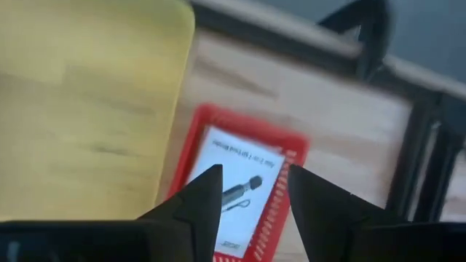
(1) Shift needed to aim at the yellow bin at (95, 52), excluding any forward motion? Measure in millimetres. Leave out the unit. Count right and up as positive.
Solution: [-146, 49]
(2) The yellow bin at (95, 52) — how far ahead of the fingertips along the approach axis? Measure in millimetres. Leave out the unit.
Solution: 145
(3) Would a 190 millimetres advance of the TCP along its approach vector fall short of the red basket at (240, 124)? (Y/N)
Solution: N.
